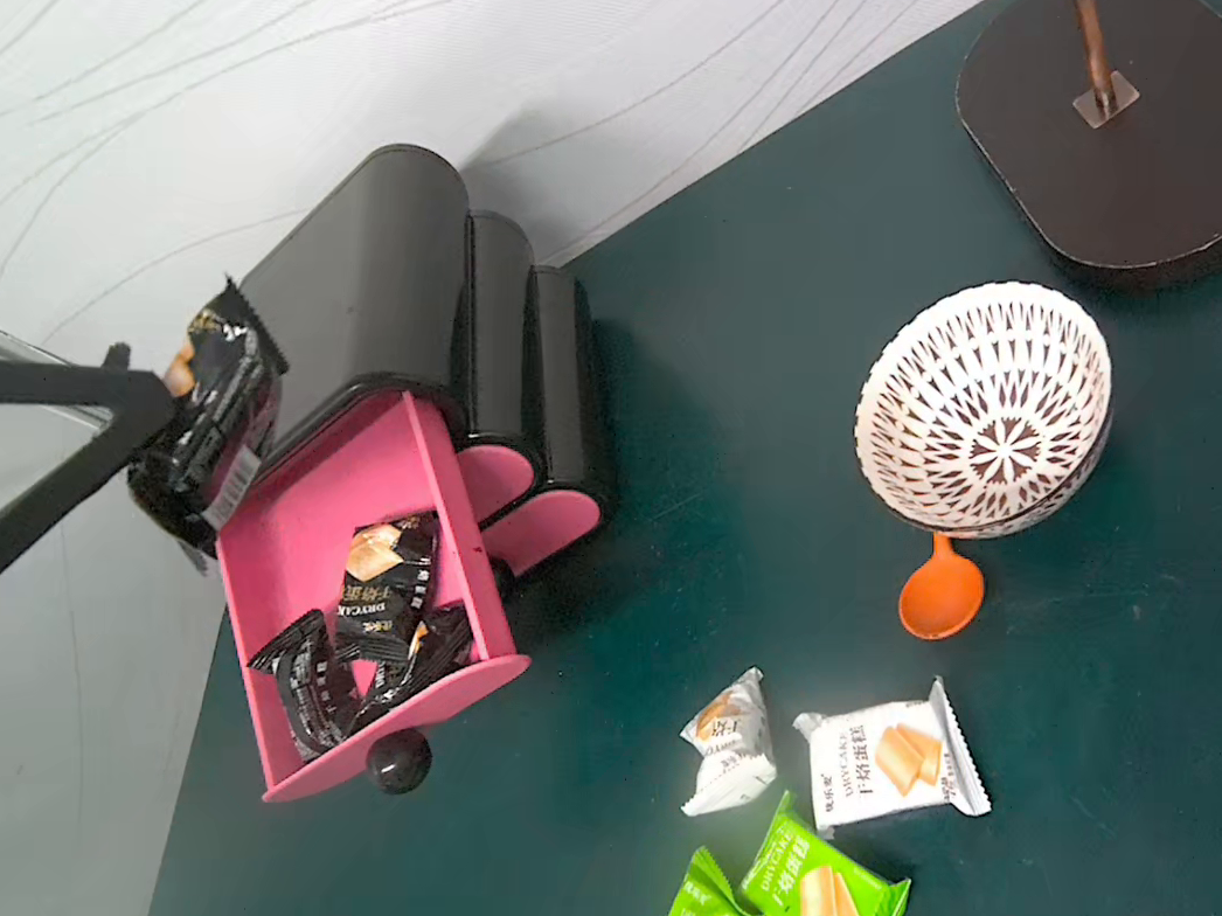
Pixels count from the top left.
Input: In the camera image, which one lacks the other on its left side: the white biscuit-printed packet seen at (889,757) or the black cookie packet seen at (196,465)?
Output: The black cookie packet
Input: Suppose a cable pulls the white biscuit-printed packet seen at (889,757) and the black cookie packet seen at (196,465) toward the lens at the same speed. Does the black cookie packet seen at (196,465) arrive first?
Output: Yes
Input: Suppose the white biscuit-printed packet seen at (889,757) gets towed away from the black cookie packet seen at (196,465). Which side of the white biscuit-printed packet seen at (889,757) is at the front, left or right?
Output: Right
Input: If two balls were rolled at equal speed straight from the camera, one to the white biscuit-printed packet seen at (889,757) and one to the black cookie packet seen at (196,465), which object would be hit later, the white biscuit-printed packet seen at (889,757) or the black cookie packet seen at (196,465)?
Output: The white biscuit-printed packet
